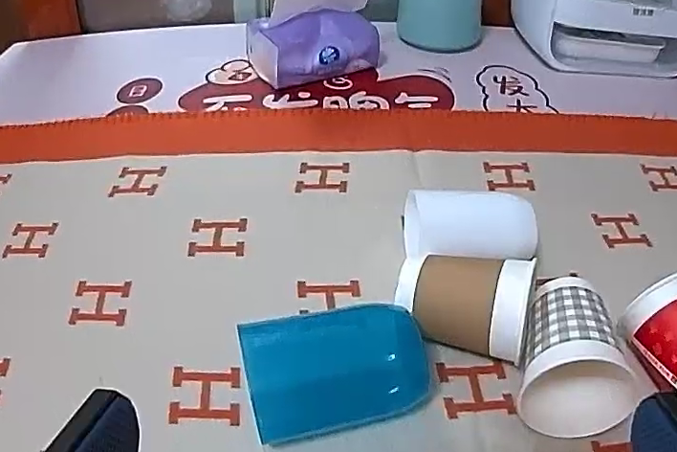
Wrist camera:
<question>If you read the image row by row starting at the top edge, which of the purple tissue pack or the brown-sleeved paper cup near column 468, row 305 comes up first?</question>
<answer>The purple tissue pack</answer>
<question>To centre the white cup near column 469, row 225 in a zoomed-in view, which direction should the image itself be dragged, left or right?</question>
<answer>Left</answer>
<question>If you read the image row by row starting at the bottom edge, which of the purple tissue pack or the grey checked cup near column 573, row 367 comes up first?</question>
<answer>The grey checked cup</answer>
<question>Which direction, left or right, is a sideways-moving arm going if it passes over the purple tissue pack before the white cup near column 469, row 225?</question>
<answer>Right</answer>
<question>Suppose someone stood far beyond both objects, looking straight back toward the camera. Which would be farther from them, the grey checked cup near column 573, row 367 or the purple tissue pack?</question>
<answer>The grey checked cup</answer>
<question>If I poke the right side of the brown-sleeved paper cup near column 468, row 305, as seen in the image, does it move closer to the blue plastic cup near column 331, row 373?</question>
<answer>Yes</answer>
